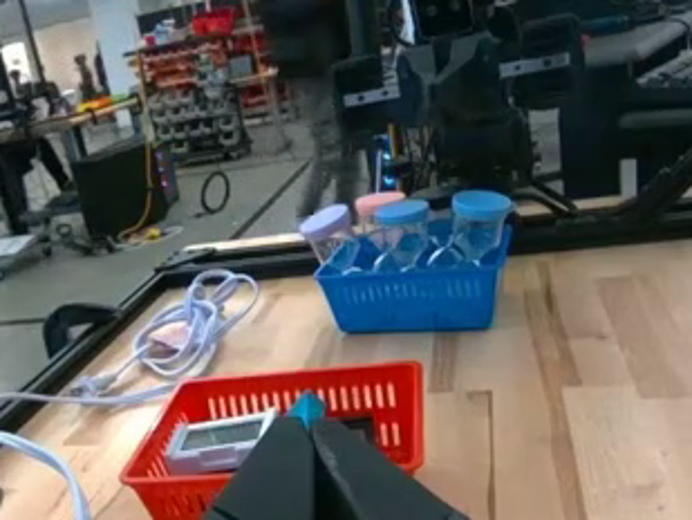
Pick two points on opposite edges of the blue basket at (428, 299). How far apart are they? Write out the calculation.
Real span ~ 14.1 cm
Edges: (333, 318), (501, 276)
Span in the image = sqrt((501 - 333)**2 + (318 - 276)**2) = 173 px
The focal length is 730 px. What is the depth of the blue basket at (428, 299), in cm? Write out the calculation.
Depth = focal length * real span / span in the image = 730 * 14.1 / 173 = 59.5 cm
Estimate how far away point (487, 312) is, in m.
0.575
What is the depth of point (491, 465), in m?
0.415
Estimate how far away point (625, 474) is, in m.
0.383
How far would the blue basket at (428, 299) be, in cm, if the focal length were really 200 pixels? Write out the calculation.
Depth = focal length * real span / span in the image = 200 * 14.1 / 173 = 16.3 cm
